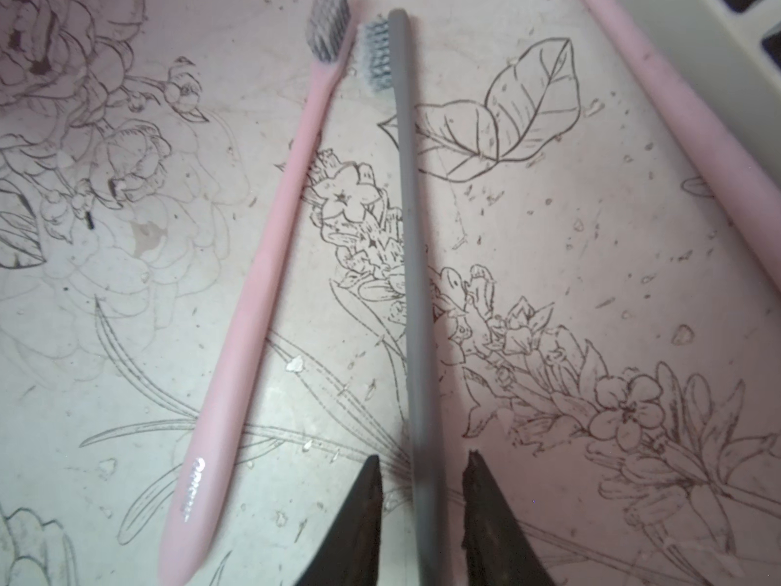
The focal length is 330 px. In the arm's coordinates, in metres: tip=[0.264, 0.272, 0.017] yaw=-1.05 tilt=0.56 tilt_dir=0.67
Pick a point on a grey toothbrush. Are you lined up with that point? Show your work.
Grey toothbrush: pixel (389, 45)
Going straight down, the gripper lands at: (425, 470)
Offset right in the picture ≈ -0.012 m
Offset up in the picture ≈ 0.128 m
Picture right, in the arm's axes = (cos(yaw), sin(yaw)) = (cos(-1.05), sin(-1.05)) = (0.498, -0.867)
Picture up, in the arm's axes = (-sin(yaw), cos(yaw)) = (0.867, 0.498)
Move = offset right × picture right + offset up × picture up = -0.012 × (0.498, -0.867) + 0.128 × (0.867, 0.498) = (0.105, 0.074) m
Goal = tip + move = (0.264, 0.272) + (0.105, 0.074) = (0.369, 0.346) m
Length of the move = √(0.105² + 0.074²) = 0.128 m
Lined up (within 0.02 m)? 0.128 ≥ 0.02, so no
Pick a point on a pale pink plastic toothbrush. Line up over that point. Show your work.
Pale pink plastic toothbrush: pixel (767, 218)
Going straight down, the gripper lands at: (425, 470)
Offset right in the picture ≈ 0.102 m
Offset up in the picture ≈ 0.071 m
Picture right, in the arm's axes = (cos(yaw), sin(yaw)) = (cos(-1.05), sin(-1.05)) = (0.498, -0.867)
Picture up, in the arm's axes = (-sin(yaw), cos(yaw)) = (0.867, 0.498)
Move = offset right × picture right + offset up × picture up = 0.102 × (0.498, -0.867) + 0.071 × (0.867, 0.498) = (0.112, -0.053) m
Goal = tip + move = (0.264, 0.272) + (0.112, -0.053) = (0.376, 0.219) m
Length of the move = √(0.112² + (-0.053)²) = 0.124 m
Already lined up (within 0.02 m)? 0.124 ≥ 0.02, so no
